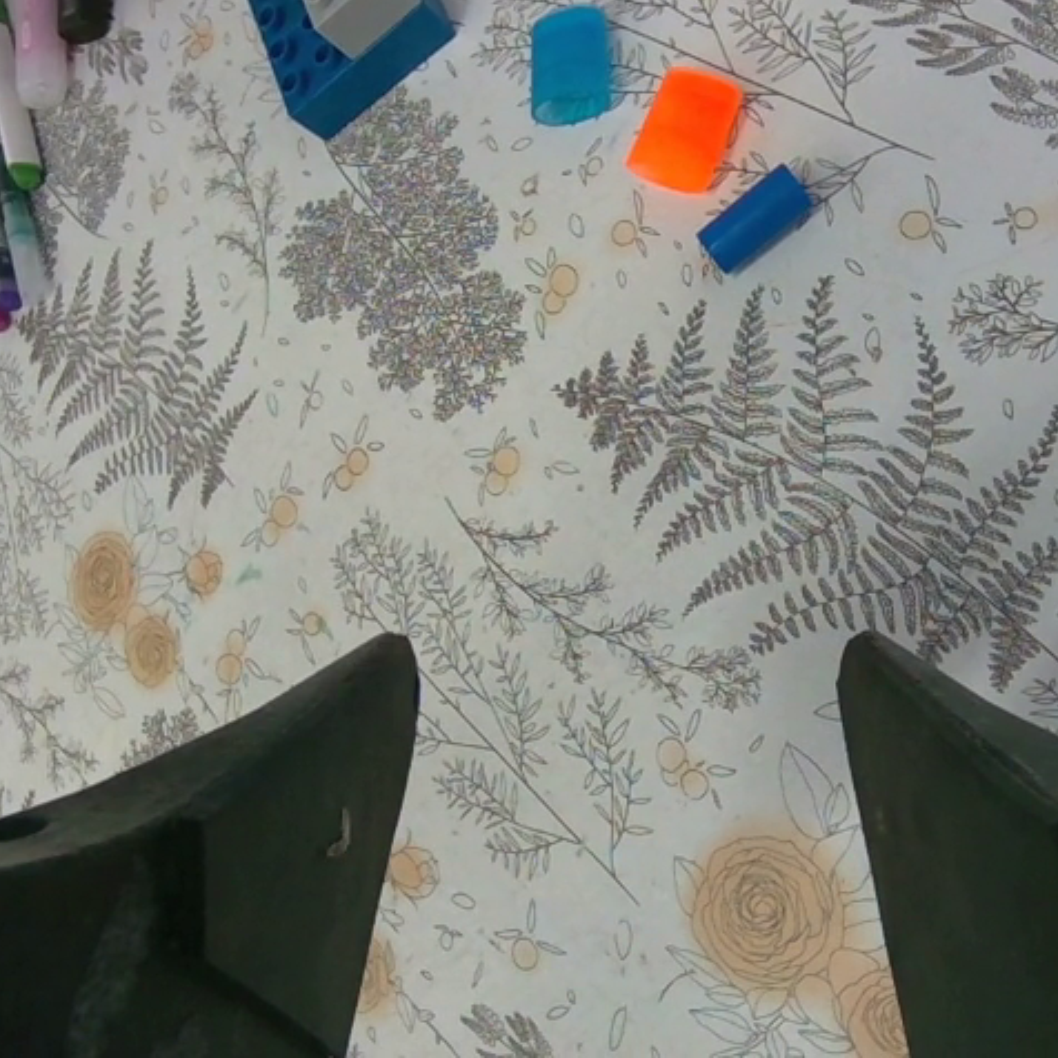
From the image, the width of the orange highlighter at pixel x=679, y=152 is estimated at 1.0 inches.
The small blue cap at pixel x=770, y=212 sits 10.4 inches from the camera.
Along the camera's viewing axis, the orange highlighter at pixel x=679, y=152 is 11.1 inches out.
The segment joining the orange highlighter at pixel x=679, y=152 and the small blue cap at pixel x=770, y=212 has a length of 1.5 inches.
